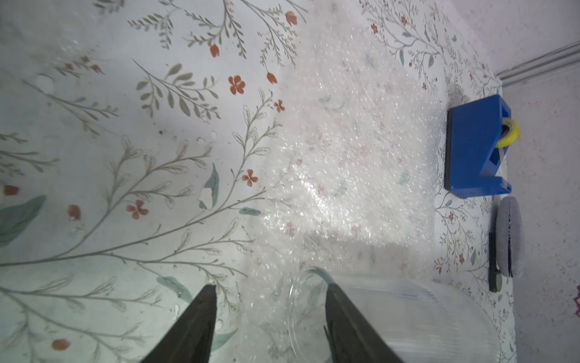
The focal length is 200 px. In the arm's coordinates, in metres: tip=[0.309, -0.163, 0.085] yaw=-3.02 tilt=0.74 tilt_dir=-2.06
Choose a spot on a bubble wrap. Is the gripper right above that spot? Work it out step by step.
Bubble wrap: pixel (349, 217)
Spot straight below the gripper: (232, 257)
Error right in the picture ≈ 0.129 m
Error up in the picture ≈ 0.026 m
Picture right, in the arm's axes = (cos(yaw), sin(yaw)) = (cos(-3.02), sin(-3.02)) = (-0.993, -0.121)
Picture up, in the arm's axes = (-sin(yaw), cos(yaw)) = (0.121, -0.993)
Move = error right × picture right + error up × picture up = 0.129 × (-0.993, -0.121) + 0.026 × (0.121, -0.993) = (-0.125, -0.041) m
New position = tip + move = (0.309, -0.163) + (-0.125, -0.041) = (0.184, -0.204) m
Length of the move = √((-0.125)² + (-0.041)²) = 0.132 m
Lined up (within 0.02 m)? 0.132 ≥ 0.02, so no
